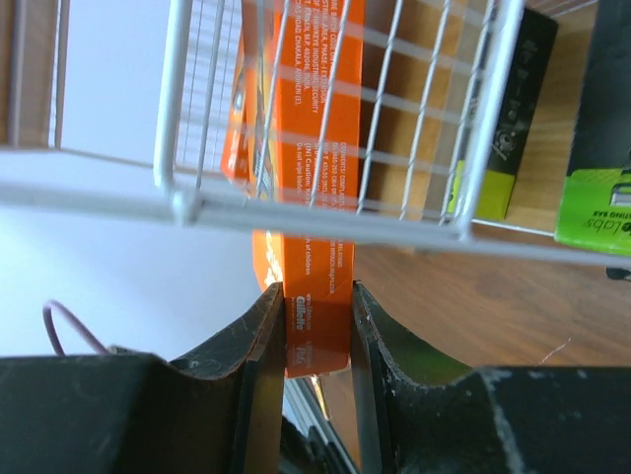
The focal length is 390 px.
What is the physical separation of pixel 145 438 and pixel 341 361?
103 mm

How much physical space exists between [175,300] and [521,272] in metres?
0.683

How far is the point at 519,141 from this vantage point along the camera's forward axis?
14.04 inches

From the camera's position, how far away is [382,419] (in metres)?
0.066

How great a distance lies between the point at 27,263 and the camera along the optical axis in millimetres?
702

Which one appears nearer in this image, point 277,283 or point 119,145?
point 277,283

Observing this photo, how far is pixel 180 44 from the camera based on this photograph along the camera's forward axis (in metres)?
0.079

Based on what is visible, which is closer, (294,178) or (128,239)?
(294,178)

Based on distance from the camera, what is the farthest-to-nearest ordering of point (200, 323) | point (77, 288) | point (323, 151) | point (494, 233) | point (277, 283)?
point (200, 323)
point (77, 288)
point (494, 233)
point (277, 283)
point (323, 151)

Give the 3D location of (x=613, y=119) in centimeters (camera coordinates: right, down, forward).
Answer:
(18.0, -7.6, 23.8)

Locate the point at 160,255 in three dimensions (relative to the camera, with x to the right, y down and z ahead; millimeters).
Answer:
(-331, 24, 784)

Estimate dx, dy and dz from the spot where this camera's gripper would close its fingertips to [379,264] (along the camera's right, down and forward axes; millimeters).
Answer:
(88, 15, 459)

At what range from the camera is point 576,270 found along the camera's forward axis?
0.319 m

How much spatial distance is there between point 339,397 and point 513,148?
0.522 metres

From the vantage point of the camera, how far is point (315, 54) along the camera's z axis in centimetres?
10.7

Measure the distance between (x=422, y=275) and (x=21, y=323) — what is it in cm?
74.1

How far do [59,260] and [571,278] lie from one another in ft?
2.648

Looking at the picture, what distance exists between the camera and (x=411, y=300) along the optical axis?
0.524 meters

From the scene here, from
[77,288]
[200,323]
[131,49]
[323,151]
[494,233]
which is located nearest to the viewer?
[323,151]

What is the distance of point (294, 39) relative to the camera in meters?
0.106

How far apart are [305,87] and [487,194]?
11.78 inches

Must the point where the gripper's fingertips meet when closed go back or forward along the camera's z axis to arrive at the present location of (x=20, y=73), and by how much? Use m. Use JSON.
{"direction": "forward", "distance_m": 0.095}

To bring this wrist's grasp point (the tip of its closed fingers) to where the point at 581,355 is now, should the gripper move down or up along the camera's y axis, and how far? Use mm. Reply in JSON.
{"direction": "down", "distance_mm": 73}

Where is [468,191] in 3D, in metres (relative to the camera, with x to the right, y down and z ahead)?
(0.040, -0.014, 0.106)

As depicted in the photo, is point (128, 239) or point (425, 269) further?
point (128, 239)

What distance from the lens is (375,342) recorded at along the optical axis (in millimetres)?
87

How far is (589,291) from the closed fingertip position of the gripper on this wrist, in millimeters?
268
